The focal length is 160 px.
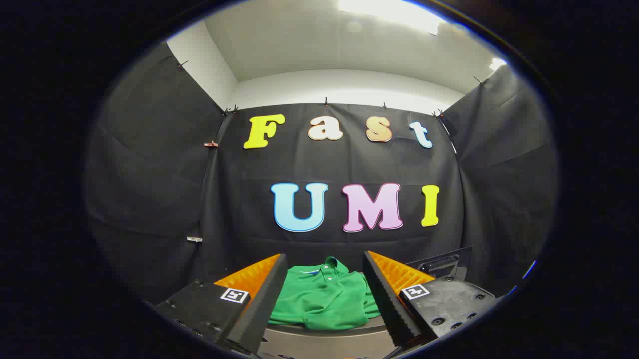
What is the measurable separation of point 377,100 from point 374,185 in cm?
103.8

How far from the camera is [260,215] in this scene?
2.812 ft

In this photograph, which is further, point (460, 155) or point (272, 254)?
point (460, 155)

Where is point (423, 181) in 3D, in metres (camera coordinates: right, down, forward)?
(0.675, -0.036, 0.958)

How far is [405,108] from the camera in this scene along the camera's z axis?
1269 millimetres

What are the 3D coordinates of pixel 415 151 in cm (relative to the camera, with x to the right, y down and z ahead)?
(66.9, -28.9, 103.2)

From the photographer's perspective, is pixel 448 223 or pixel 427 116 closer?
pixel 448 223

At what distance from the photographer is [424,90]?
4.812 feet

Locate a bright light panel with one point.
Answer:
[389,12]

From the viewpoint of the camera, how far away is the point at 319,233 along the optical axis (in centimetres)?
84.6

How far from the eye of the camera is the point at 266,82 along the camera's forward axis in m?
1.507

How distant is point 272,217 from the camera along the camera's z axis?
85.8cm

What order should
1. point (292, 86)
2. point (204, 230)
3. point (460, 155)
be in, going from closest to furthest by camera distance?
point (204, 230) → point (460, 155) → point (292, 86)

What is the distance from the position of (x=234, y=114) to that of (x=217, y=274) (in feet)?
4.422

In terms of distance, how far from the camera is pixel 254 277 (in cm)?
9.4

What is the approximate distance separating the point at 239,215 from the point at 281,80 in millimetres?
1761

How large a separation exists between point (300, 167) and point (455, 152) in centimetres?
132.3

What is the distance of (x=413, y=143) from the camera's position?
41.50 inches
